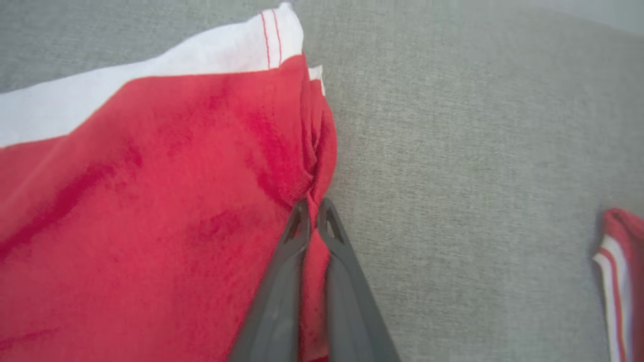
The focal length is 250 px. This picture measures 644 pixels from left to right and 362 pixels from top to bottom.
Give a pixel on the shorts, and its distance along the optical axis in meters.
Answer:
[151,200], 0.108 meters

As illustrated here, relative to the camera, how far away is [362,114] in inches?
5.05

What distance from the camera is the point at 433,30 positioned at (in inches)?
5.81

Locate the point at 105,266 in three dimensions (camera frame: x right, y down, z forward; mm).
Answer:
(-95, 29, 103)

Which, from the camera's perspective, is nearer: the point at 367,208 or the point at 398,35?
the point at 367,208

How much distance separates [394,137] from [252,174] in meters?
0.074

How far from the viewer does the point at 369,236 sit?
0.115m

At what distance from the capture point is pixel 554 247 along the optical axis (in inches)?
4.77

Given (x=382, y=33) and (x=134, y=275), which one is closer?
(x=134, y=275)

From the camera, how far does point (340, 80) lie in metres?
0.132

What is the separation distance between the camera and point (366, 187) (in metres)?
0.120

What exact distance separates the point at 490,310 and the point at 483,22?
0.572 ft

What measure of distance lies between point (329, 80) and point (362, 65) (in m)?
0.022

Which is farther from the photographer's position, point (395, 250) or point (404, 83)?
point (404, 83)

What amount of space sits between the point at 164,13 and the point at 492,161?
0.202 metres

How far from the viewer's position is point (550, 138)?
135 millimetres

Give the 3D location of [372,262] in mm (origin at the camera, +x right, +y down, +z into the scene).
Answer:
(22, 29, 112)

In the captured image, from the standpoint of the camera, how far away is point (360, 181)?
120 mm
